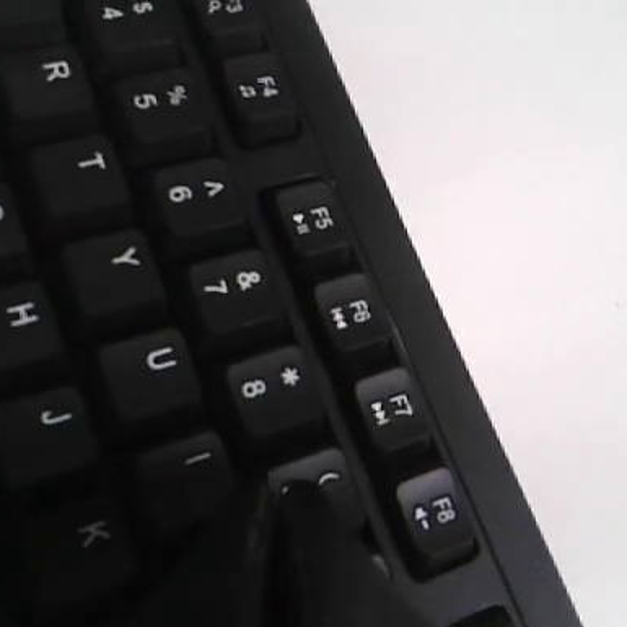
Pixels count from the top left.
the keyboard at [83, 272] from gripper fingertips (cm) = 6.1
